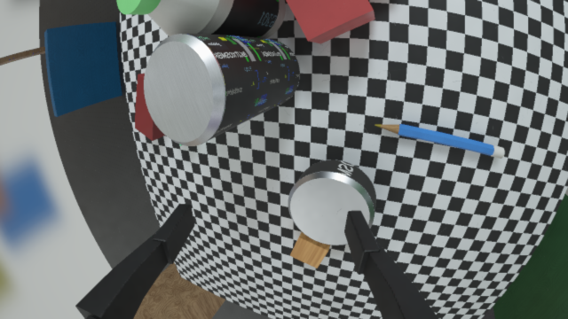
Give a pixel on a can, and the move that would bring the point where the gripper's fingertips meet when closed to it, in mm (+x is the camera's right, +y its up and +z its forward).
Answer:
(216, 83), offset (-23, 72, -28)

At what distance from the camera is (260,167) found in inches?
10.64

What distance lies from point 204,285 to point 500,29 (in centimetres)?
63.3

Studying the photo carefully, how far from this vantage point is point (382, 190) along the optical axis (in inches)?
8.81

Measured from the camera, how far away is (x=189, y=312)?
3.146 feet

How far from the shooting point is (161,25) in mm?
118

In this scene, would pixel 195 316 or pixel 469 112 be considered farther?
pixel 195 316

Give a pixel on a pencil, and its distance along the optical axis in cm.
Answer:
[445, 139], 17.2 cm

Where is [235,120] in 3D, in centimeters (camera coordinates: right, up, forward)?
(-2.8, 2.3, 13.6)

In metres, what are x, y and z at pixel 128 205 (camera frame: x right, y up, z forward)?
(-1.596, -0.468, 2.076)

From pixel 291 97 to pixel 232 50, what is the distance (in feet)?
0.355

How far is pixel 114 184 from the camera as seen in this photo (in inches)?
80.67

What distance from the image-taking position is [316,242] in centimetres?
24.3

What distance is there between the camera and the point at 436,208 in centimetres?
20.7

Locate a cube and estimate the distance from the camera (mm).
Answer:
[310,251], 246 mm

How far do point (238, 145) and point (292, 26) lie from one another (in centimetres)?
14.3

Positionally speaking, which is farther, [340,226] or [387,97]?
[340,226]

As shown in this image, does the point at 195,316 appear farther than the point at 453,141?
Yes

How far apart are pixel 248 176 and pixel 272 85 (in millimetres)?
147

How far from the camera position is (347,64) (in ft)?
0.627
